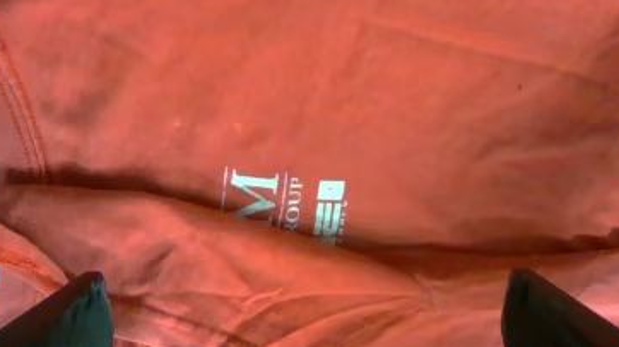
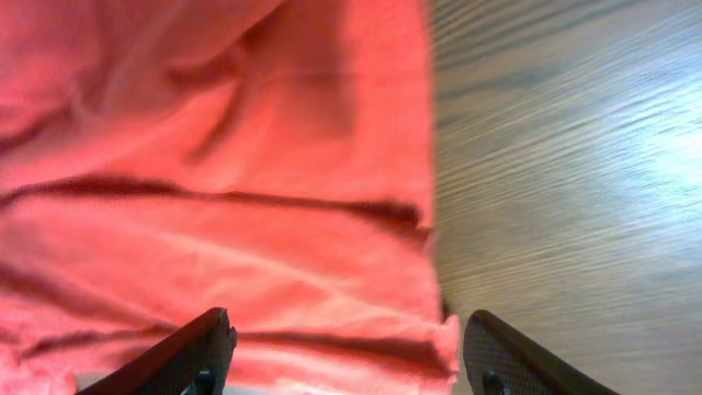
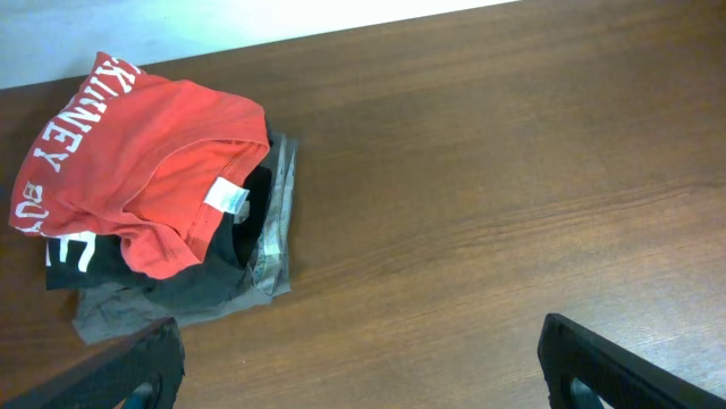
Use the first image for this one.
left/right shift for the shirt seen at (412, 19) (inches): 2.1 right
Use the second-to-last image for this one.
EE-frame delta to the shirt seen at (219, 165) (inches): 2.6 left, 0.4 up, 3.9 forward
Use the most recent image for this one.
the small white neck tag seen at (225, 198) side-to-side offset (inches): 5.8 left
